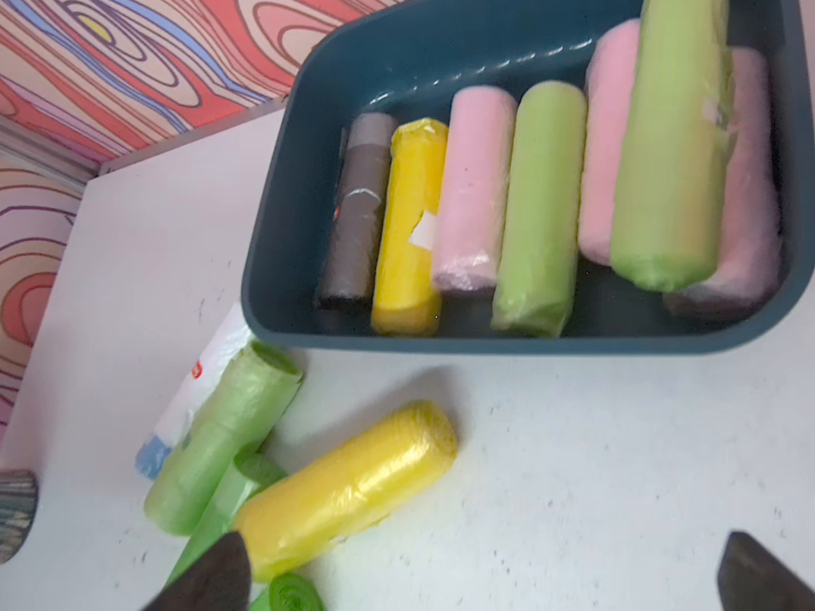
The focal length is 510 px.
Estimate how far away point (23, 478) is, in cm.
52.4
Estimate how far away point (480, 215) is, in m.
0.322
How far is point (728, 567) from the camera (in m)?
0.094
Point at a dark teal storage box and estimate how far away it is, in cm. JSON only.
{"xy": [509, 29], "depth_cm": 38.3}
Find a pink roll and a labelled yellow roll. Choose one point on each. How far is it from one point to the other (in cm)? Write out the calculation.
Pink roll: at (484, 108), depth ≈ 34.6 cm
Labelled yellow roll: at (363, 481), depth ≈ 30.8 cm
Difference across the image ≈ 23.3 cm
Depth difference = 34.6 − 30.8 = 3.8 cm
Total distance = √(difference across the image² + depth difference²) = √(23.3² + 3.8²) = 23.6 cm
